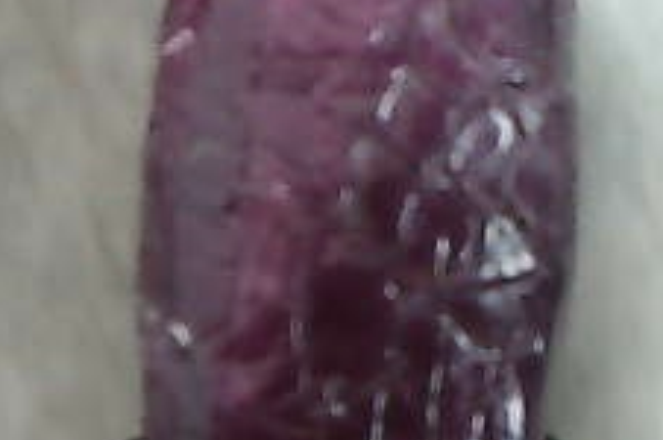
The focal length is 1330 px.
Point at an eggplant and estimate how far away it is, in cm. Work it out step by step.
Pixel: (359, 265)
Endpoints: (142, 343), (550, 343)
Size in the image = 550 − 142 = 408 px
Real size ≈ 3.4 cm
Depth = focal length × real size / size in the image = 1330 × 3.4 / 408 = 11.1 cm
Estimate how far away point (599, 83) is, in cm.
15.2
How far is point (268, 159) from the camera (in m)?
0.104
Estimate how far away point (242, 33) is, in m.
0.106
